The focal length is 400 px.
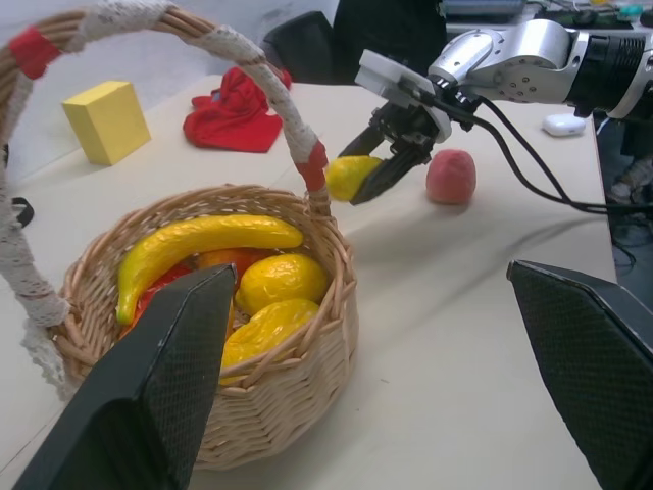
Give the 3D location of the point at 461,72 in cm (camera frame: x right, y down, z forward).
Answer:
(11.6, -14.8, 34.0)

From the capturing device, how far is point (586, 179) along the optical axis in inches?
19.10

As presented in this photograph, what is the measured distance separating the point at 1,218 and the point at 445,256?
34.8 centimetres

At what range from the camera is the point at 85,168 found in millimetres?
628

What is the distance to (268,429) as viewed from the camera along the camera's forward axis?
0.224 m

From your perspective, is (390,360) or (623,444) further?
(390,360)

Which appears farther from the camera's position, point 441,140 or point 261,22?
point 261,22

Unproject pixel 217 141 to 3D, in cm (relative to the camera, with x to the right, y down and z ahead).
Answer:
(-17.7, -17.2, 65.7)

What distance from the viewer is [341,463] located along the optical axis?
0.855 ft

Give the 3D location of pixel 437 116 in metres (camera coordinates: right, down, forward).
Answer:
(0.092, -0.107, 0.331)

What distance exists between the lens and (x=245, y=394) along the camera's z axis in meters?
0.199

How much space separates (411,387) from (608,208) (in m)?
0.316

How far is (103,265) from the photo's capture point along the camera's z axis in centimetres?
29.3

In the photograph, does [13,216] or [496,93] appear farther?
[496,93]

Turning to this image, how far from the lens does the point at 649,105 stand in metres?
0.325

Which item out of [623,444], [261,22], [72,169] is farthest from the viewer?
[261,22]

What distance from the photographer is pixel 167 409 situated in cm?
6.2

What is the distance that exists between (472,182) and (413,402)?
0.270 meters

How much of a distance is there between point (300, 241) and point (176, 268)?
0.349ft

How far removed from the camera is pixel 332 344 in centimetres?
22.7

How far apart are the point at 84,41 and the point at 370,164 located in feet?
0.798

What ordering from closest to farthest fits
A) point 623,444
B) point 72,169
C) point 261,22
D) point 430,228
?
point 623,444 → point 430,228 → point 72,169 → point 261,22

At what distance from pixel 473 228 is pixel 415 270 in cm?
9.3
